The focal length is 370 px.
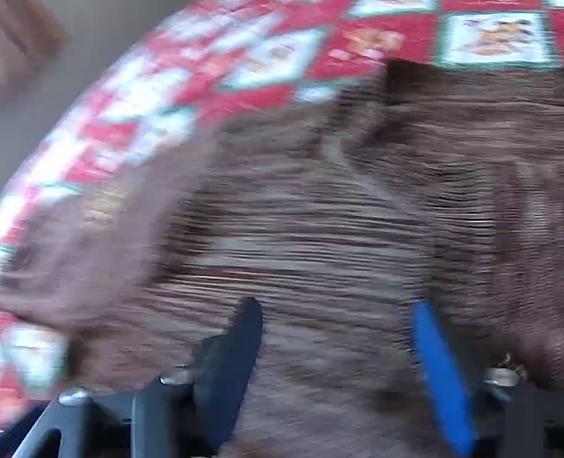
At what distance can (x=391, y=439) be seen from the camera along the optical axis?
10.4 centimetres

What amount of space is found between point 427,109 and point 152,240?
0.593ft

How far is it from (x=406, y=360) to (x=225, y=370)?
0.220ft

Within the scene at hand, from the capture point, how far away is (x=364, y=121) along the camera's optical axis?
19.3 centimetres

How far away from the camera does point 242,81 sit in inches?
12.23

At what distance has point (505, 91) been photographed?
170 millimetres

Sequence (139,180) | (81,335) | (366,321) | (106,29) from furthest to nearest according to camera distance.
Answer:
(106,29)
(139,180)
(81,335)
(366,321)

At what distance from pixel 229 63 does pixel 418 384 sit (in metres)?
0.350

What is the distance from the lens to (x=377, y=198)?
161 mm

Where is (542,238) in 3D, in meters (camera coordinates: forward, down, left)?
(0.109, 0.005, -0.093)

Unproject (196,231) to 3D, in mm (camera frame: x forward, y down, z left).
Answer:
(204, 2, 48)

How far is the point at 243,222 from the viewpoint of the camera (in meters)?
0.189

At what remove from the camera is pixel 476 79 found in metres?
0.186

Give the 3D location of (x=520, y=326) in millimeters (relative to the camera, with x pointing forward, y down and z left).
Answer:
(99, 33, -76)

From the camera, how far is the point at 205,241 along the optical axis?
0.196m

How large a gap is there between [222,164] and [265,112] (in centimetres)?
5.3

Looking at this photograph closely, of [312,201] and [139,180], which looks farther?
[139,180]

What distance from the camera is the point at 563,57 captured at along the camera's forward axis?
16.9cm

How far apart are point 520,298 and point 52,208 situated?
1.419ft

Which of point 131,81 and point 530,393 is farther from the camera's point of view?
point 131,81

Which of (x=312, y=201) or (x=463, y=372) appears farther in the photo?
(x=312, y=201)

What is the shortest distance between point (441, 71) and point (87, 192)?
13.32 inches

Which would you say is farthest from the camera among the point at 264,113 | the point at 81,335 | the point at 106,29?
the point at 106,29
